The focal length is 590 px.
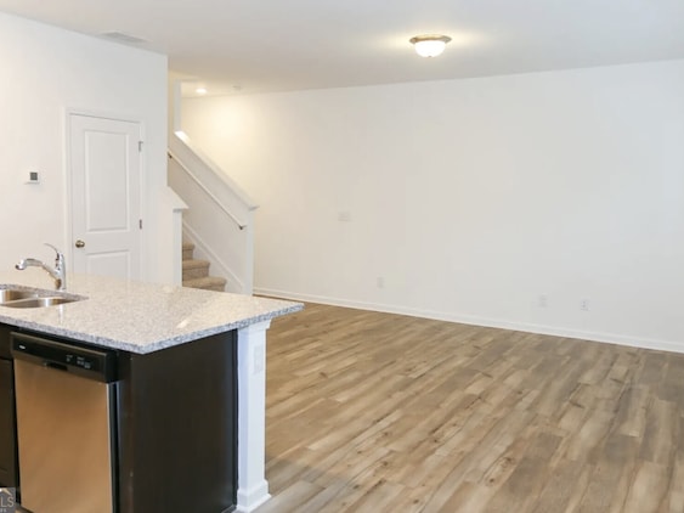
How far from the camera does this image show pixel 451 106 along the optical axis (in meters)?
6.41

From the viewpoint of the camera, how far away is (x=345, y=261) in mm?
7284

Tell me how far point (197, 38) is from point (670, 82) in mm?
4171

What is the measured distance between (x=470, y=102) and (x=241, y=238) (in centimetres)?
294

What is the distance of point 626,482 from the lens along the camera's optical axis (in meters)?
2.98

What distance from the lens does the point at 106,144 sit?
513cm

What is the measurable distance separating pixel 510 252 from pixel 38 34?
15.7 ft

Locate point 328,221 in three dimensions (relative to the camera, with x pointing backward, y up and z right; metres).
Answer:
(-7.38, 0.44, -0.17)

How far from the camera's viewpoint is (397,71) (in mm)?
6015

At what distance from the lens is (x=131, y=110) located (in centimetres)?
533

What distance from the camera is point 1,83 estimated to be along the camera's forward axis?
14.2ft

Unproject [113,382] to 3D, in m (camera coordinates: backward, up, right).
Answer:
(-2.10, -0.45, -0.82)

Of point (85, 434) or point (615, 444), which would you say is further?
point (615, 444)

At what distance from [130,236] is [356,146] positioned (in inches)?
115

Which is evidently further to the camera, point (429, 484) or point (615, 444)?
point (615, 444)

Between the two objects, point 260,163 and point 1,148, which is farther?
point 260,163

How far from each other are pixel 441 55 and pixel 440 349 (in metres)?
2.66

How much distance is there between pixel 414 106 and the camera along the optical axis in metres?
6.63

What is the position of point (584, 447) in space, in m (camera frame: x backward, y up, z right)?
(-3.36, -1.09, 1.38)

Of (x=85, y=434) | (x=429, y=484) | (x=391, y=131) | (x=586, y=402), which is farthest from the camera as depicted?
(x=391, y=131)

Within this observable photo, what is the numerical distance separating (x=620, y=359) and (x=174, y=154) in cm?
524

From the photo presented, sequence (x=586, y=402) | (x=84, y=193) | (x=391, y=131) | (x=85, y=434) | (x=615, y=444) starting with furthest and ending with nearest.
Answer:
(x=391, y=131)
(x=84, y=193)
(x=586, y=402)
(x=615, y=444)
(x=85, y=434)

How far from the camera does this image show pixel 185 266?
6.56 m
